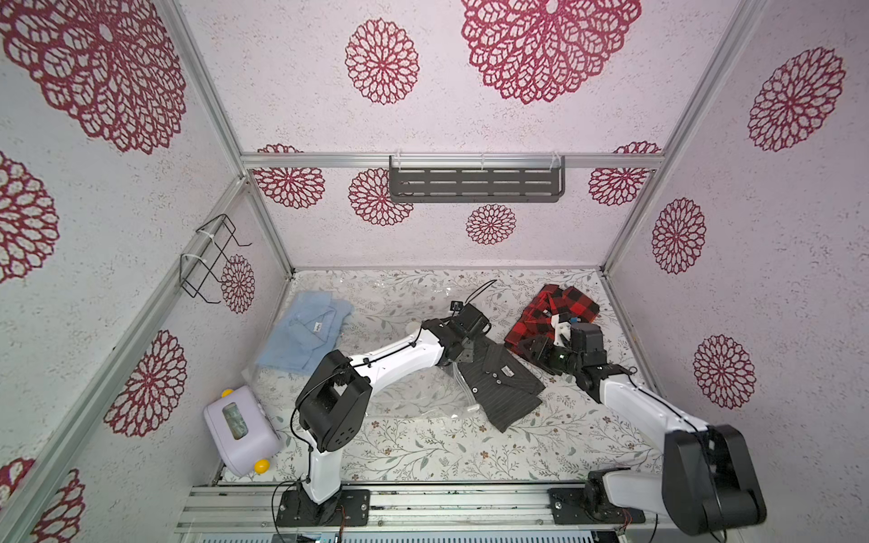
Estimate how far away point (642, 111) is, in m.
0.87
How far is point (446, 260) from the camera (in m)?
1.26
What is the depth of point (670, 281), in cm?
96.6
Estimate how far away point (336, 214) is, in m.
1.10
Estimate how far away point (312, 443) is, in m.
0.53
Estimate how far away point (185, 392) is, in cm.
76.6
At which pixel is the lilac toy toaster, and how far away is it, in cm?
(244, 437), 76.3 cm
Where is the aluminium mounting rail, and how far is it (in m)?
(422, 510), 0.766 m
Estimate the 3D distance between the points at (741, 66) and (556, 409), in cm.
89.9
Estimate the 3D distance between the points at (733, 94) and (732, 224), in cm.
29.0
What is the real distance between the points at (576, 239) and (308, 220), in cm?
92.3
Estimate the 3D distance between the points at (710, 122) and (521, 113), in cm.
45.2
